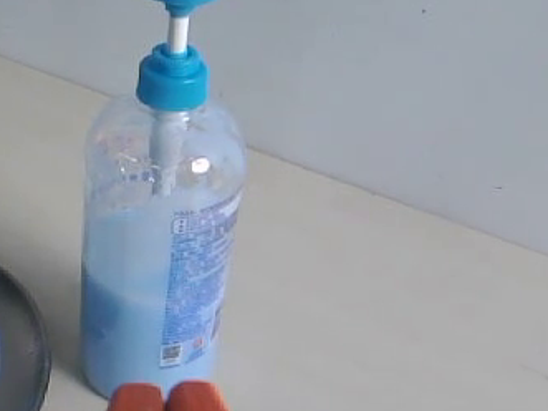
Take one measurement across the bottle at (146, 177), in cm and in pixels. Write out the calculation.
Actual size ≈ 8.4 cm
Edges: (86, 176), (243, 180)
Size in the image = √((243 - 86)² + (180 - 176)²) = 157 px
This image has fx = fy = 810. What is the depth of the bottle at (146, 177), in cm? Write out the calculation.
Depth = focal length · actual size / size in the image = 810 · 8.4 / 157 = 43.3 cm
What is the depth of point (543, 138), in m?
0.604
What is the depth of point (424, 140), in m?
0.654
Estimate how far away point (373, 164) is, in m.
0.691
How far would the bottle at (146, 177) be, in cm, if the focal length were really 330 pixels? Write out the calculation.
Depth = focal length · actual size / size in the image = 330 · 8.4 / 157 = 17.7 cm
